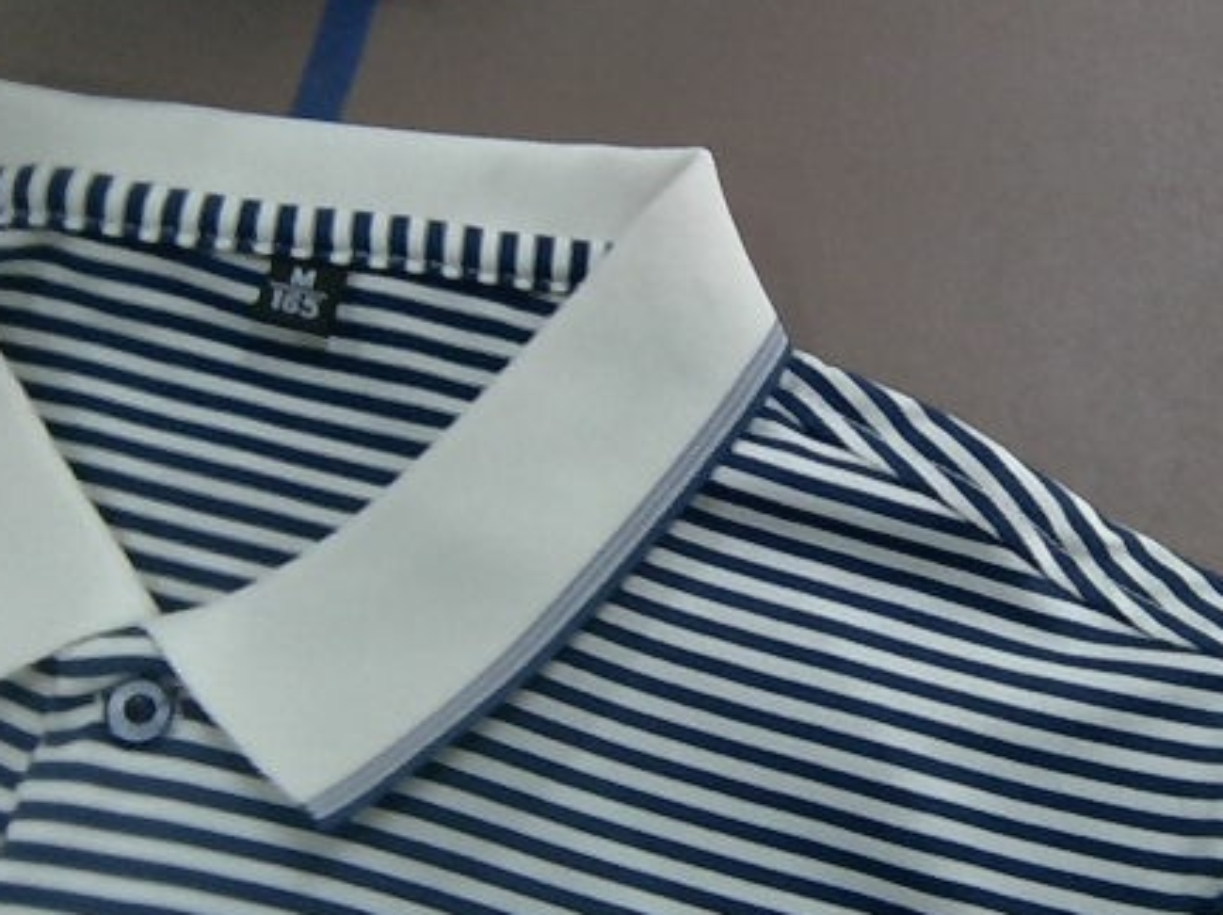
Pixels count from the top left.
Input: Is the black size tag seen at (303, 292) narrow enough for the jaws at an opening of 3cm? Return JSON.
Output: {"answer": true}
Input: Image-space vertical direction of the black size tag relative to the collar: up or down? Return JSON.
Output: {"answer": "up"}
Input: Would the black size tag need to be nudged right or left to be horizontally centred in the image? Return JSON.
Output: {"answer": "right"}
